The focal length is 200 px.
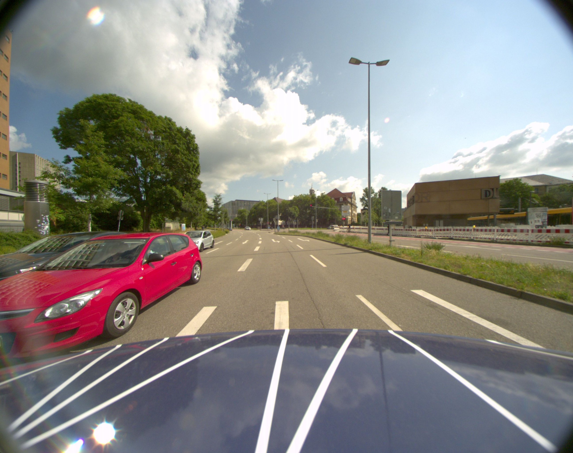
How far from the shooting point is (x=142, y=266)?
12.1 feet

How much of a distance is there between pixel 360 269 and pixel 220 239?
23610 millimetres

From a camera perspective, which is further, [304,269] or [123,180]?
[123,180]

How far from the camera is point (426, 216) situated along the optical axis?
3220 centimetres

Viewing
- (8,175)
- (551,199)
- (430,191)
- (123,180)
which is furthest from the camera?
(551,199)

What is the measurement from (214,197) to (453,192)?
34.9m

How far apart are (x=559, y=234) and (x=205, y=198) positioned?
37581 millimetres

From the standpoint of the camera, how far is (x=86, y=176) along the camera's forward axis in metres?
8.60

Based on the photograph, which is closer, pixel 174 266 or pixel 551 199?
pixel 174 266

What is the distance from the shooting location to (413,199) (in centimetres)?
3272

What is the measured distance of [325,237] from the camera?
2207 centimetres

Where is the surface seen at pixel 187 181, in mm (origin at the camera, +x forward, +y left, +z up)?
(29745, 14753, 7017)

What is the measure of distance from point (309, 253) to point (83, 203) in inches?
433

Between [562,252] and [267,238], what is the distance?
23695 mm

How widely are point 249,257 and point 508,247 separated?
16372 millimetres

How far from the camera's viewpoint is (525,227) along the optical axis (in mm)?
14825

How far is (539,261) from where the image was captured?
27.5 feet

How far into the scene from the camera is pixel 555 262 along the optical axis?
817 centimetres

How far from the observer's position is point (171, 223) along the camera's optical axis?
43.1m

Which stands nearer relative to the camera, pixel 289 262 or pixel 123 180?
pixel 289 262

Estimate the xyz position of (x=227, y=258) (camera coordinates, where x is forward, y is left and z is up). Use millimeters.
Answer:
(10873, 3234, -1617)

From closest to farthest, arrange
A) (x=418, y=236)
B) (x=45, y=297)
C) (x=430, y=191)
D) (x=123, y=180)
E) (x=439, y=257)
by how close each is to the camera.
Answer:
1. (x=45, y=297)
2. (x=439, y=257)
3. (x=123, y=180)
4. (x=418, y=236)
5. (x=430, y=191)

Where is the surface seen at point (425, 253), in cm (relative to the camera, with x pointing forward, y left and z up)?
(895, -615, -111)
